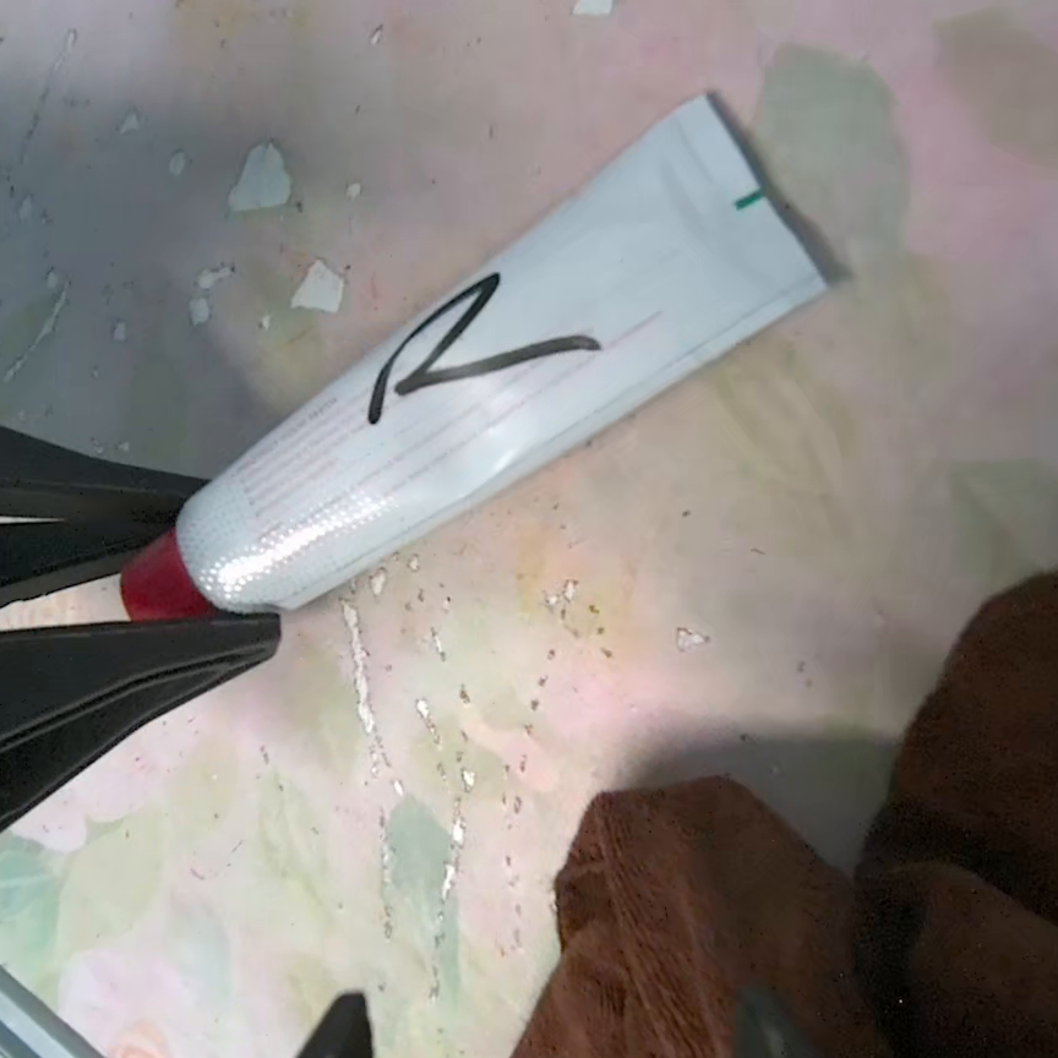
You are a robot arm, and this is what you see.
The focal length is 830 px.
What distance separates the toothpaste tube at 663,263 from the camera? A rough figure will do. 7 inches
Could you tell me whether the toothpaste tube at 663,263 would fit into a gap 0.8 inches wide? Answer yes or no. no
Estimate the true distance between the toothpaste tube at 663,263 and the brown terry cloth at 696,901. A rough figure will do. 5 inches
The brown terry cloth at 696,901 — depth? A rough figure will do. 6 inches
What does the toothpaste tube at 663,263 measure lengthwise? A rough figure will do. 7 inches
